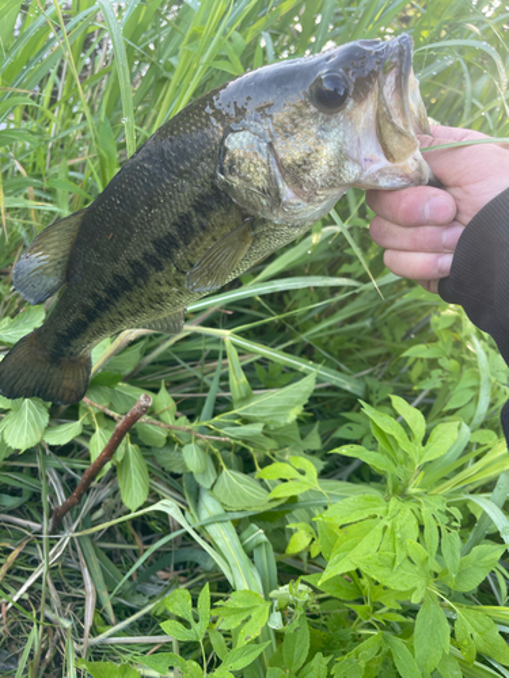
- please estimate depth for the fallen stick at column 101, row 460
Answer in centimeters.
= 55.9
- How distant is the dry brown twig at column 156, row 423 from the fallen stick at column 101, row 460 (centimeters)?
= 7.2
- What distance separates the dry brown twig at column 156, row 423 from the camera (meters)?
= 0.617
